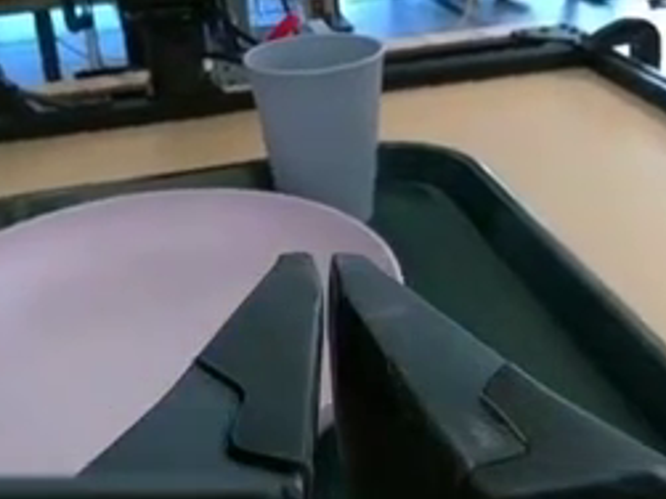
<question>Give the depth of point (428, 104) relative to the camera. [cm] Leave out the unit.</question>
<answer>76.3</answer>
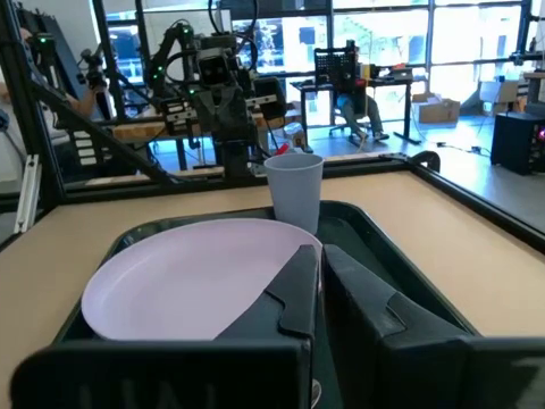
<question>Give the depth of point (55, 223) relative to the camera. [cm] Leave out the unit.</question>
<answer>68.8</answer>
